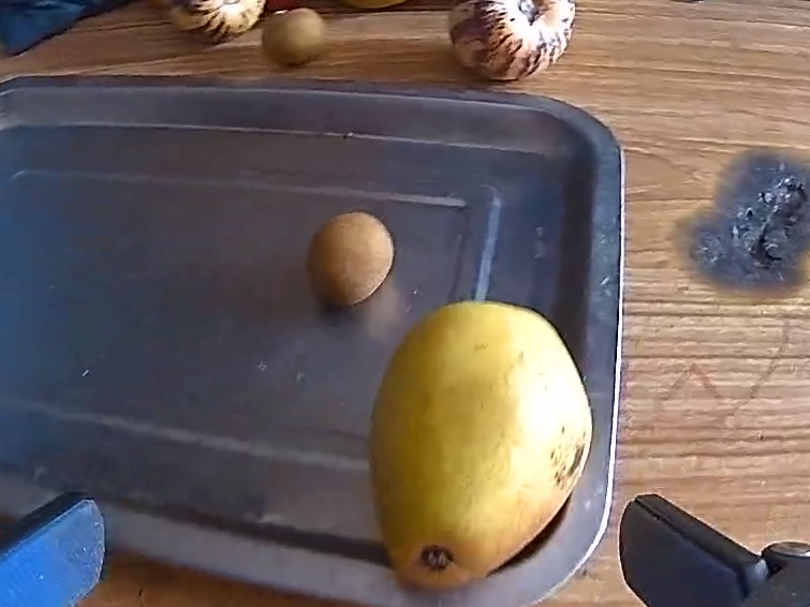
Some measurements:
A case fits the yellow pear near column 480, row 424 snugly. Would there be room to spare if the metal tray near column 98, row 245 were put in it instead?
no
If a lid made to fit the yellow pear were put over the metal tray near column 98, row 245, would it be too small?
yes
